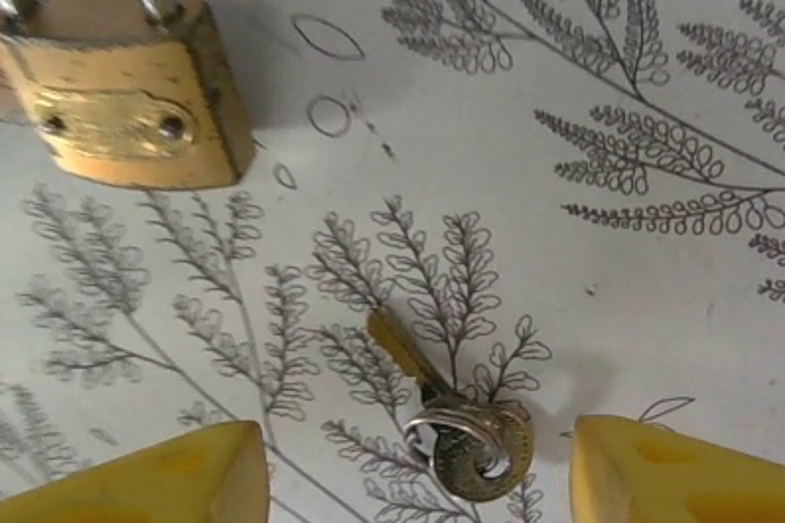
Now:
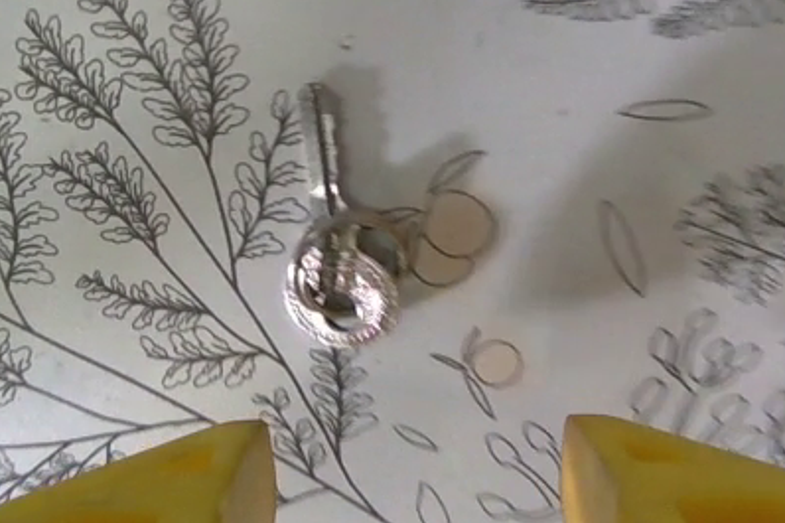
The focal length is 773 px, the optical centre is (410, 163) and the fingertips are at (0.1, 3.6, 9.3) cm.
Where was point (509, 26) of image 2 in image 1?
[740, 304]
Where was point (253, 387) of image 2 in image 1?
out of view
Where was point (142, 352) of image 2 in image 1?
[364, 490]
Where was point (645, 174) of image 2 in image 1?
out of view
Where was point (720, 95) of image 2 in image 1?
out of view
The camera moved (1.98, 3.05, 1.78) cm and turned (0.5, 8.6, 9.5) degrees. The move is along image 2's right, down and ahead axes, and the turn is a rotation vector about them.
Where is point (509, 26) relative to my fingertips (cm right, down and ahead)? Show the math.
Match in image 1: (740, 304)
Lens distortion: small
With the camera's turn undone = (740, 304) rotated by (-0.5, -8.6, -9.5) degrees = (629, 259)
Shift in y = 259 − 26 = 233 px
Pixels from centre = 259 − 163 = 96 px
Depth = (focal length × move down − pixels from centre × move ahead) ÷ shift = (773 × 3.05 − 96 × 1.78) ÷ 233 = (2357.65 − 170.88) ÷ 233 = 2186.77 ÷ 233 = 9.4 cm
Right of the camera = (x − centre x) × depth ÷ focal length = (509 − 410) × 9.4 ÷ 773 = 1.2 cm
Down from the camera = (y − centre y) × depth ÷ focal length = (26 − 163) × 9.4 ÷ 773 = -1.7 cm
Offset = (right, down, depth) − fingertips = (1.2, -1.7, 9.4) − (0.1, 3.6, 9.3) = (1.1, -5.3, 0.1) cm
Would the fingertips close on that exact spot? no
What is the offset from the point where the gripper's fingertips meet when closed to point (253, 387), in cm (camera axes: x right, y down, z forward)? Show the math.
Match in image 1: out of view, so can't triangulate
Estimated depth ≈ 10.6 cm
Right of the camera = (x − centre x) × depth ÷ focal length = (253 − 410) × 10.6 ÷ 773 = -2.2 cm
Down from the camera = (y − centre y) × depth ÷ focal length = (387 − 163) × 10.6 ÷ 773 = 3.1 cm
Offset = (right, down, depth) − fingertips = (-2.2, 3.1, 10.6) − (0.1, 3.6, 9.3) = (-2.3, -0.5, 1.3) cm
Would the fingertips close on that exact spot? maybe
